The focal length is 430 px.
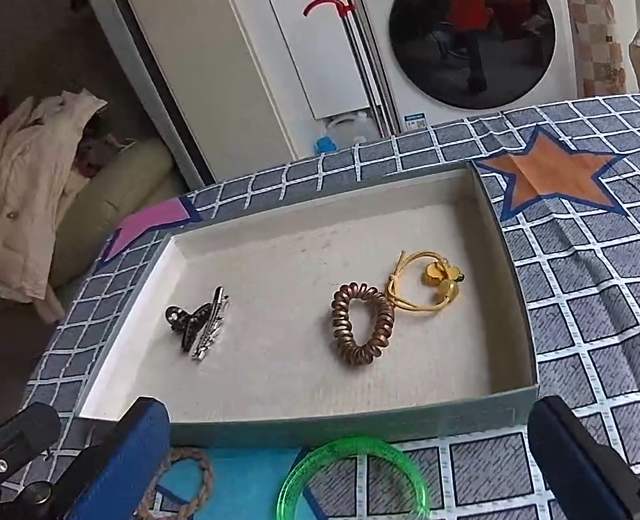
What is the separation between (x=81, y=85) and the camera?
1.249 metres

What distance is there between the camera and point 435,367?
0.231m

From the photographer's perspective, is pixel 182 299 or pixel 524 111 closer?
pixel 182 299

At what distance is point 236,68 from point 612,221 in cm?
95.7

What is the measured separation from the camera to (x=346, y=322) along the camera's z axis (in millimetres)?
260

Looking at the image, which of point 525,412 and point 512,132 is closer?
point 525,412

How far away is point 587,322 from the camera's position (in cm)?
21.4

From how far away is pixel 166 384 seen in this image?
295 mm

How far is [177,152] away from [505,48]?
40.12 inches

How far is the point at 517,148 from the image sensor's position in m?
0.378

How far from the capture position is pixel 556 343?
8.42 inches

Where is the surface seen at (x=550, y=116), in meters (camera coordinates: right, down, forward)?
(0.249, -0.160, 0.400)

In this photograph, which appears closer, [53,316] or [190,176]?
[53,316]

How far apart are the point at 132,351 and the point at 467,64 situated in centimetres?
119.6

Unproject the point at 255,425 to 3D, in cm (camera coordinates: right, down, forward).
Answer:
(-3.4, 8.4, 20.5)

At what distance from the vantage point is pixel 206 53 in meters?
0.967

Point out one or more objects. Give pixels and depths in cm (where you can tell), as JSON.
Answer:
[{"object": "green bangle", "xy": [351, 507]}, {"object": "tray", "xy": [345, 419], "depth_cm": 19.0}]

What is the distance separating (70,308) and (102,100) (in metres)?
0.892
